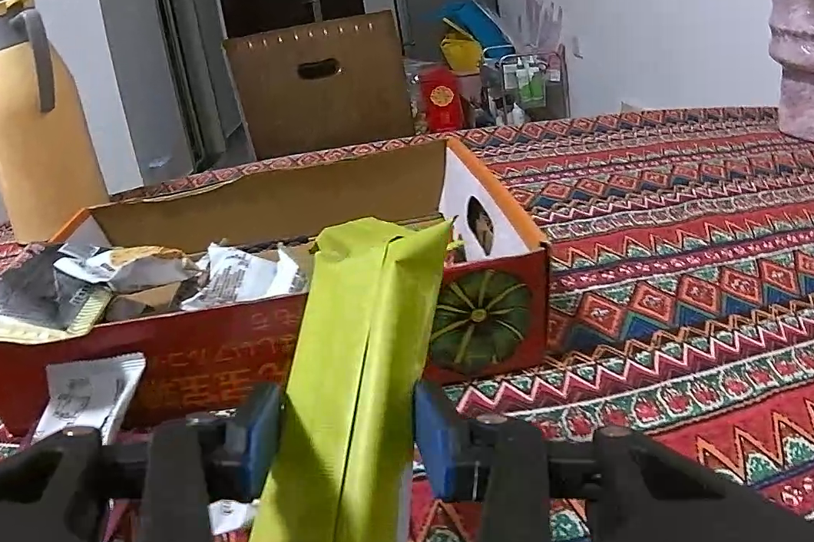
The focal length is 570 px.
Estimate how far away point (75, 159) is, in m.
0.645
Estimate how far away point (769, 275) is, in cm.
31.3
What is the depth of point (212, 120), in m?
4.063
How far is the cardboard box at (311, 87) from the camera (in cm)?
126.7
